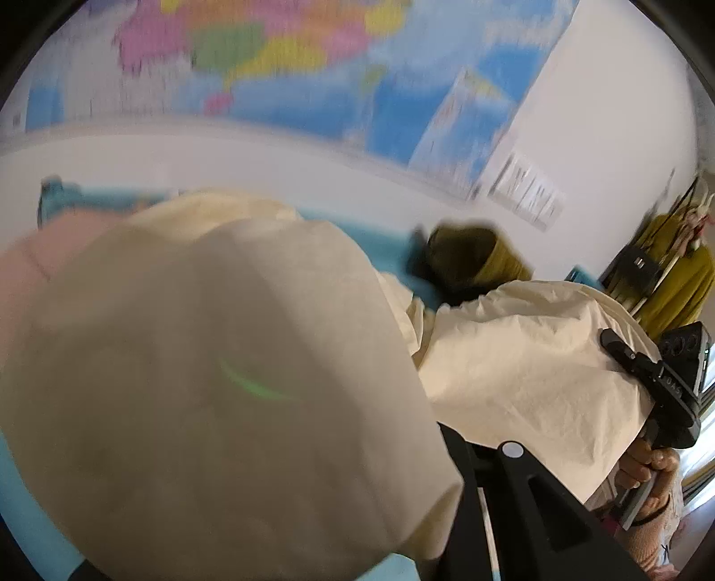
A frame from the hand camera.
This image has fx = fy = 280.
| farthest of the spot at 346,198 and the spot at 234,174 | The spot at 346,198. |
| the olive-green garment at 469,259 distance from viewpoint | 0.414 meters. |
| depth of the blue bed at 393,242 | 0.454 meters. |
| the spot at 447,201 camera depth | 0.432 meters. |
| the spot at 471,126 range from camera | 0.332 meters. |
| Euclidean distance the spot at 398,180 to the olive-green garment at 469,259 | 0.168 meters. |
